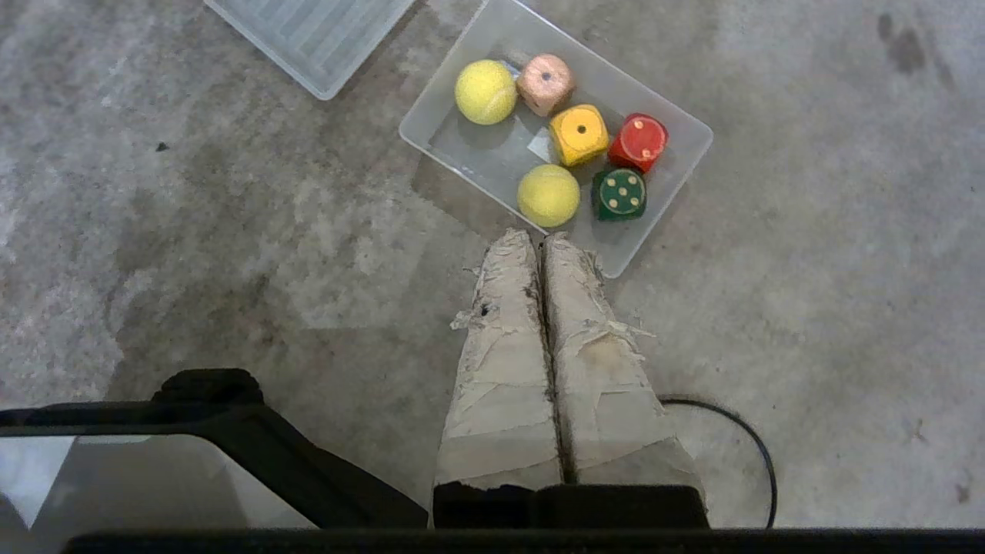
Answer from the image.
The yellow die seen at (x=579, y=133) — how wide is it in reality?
2.1 inches
